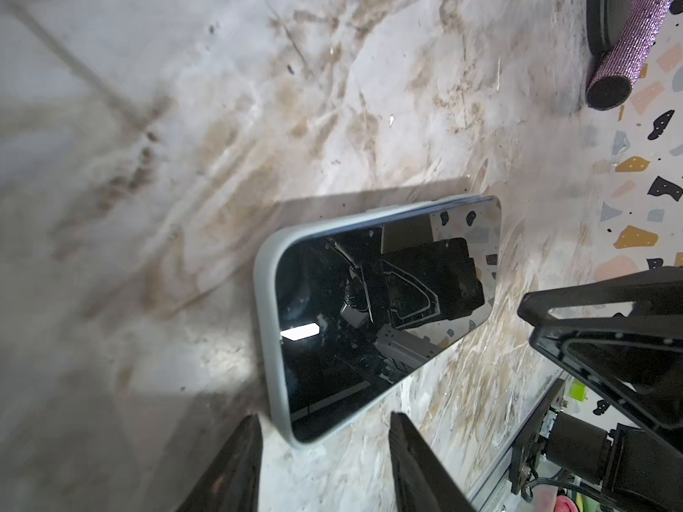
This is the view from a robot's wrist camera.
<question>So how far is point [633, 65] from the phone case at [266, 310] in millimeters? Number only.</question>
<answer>435</answer>
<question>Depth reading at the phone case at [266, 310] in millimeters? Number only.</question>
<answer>84</answer>
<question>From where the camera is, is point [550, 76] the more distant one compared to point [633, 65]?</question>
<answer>No</answer>
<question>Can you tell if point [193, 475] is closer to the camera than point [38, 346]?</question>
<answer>No</answer>
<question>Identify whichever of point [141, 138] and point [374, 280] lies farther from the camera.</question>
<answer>point [374, 280]</answer>
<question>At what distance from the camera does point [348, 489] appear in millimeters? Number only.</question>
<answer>136</answer>
